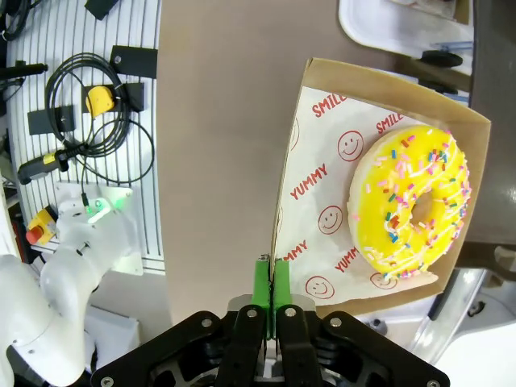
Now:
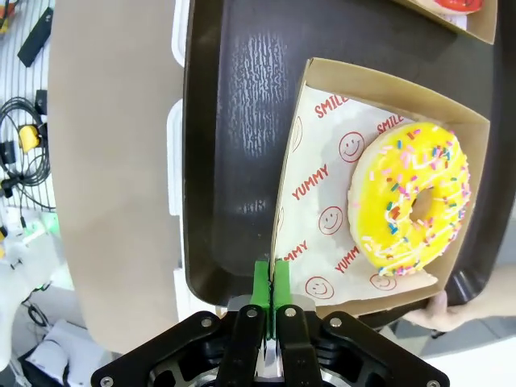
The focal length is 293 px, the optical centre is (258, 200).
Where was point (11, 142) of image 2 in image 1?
[70, 106]
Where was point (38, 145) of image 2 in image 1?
[112, 109]
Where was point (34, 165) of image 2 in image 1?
[101, 133]
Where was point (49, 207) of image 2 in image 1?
[118, 181]
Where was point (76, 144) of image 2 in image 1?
[200, 105]
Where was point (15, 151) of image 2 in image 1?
[75, 117]
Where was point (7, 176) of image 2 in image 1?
[62, 147]
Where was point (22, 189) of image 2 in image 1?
[83, 160]
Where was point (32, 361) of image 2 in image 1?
hidden
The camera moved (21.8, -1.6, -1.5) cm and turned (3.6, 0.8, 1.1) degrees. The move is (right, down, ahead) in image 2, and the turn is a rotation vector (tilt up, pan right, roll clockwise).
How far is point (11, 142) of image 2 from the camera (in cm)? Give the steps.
Same point in image 1: (70, 106)
Lens distortion: too large to triangulate
Depth by eye ≈ 56.2 cm
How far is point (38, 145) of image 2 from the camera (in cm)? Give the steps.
Same point in image 1: (112, 109)
Lens distortion: too large to triangulate
Depth by eye ≈ 55.2 cm
